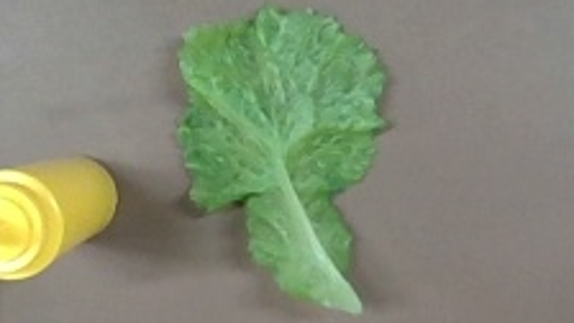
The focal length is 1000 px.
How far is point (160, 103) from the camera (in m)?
0.554
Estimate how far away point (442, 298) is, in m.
0.569
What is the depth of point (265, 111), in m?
0.535
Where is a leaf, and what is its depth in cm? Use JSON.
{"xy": [283, 121], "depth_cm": 53.6}
